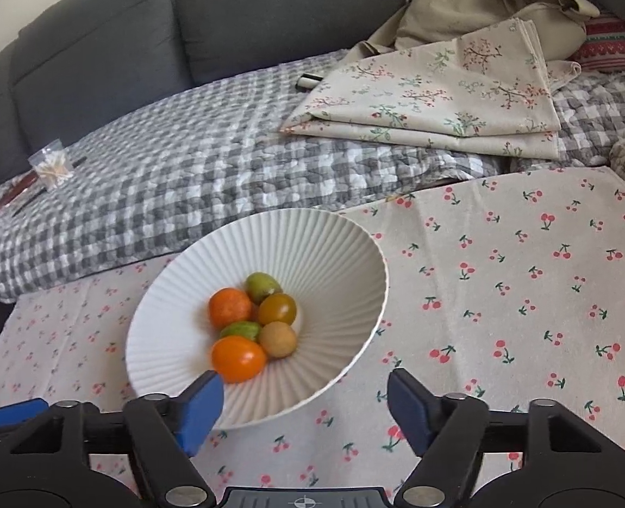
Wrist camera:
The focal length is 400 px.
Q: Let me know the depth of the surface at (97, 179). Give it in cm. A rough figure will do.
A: 55 centimeters.
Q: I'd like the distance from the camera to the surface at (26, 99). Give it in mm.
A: 916 millimeters.
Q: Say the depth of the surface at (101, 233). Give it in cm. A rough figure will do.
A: 47 centimeters.
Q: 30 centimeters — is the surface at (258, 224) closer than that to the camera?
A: No.
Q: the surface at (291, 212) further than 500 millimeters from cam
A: No.
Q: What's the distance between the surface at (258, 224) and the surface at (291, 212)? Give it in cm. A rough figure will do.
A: 3 centimeters.
